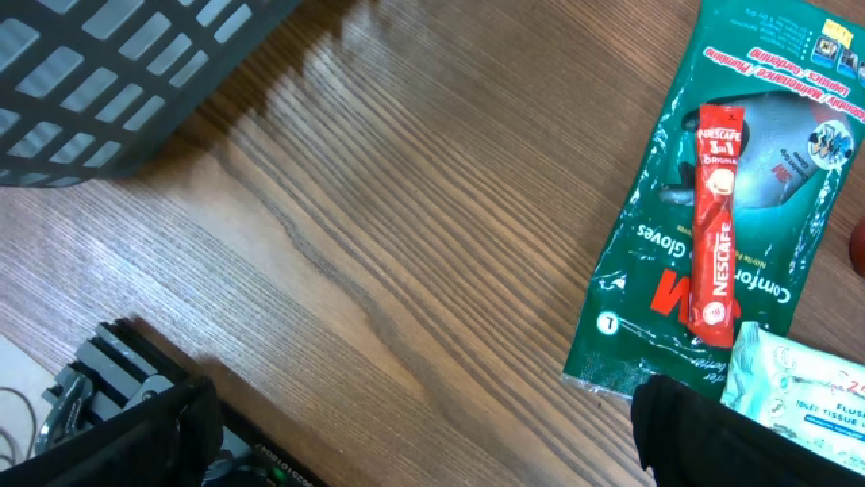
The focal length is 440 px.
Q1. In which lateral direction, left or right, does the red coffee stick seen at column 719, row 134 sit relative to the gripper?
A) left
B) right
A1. B

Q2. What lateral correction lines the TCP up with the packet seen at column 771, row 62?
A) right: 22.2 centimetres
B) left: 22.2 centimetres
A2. A

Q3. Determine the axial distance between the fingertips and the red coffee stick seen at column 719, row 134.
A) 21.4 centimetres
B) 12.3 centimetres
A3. A

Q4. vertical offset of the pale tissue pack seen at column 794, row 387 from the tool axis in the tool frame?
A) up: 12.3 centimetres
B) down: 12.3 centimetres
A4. B

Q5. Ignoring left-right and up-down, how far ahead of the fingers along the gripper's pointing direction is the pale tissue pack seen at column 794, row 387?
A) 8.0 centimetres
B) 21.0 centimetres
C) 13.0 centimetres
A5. C

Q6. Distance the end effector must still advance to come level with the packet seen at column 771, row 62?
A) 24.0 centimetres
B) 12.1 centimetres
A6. A

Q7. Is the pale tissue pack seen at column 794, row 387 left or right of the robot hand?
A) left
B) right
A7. B

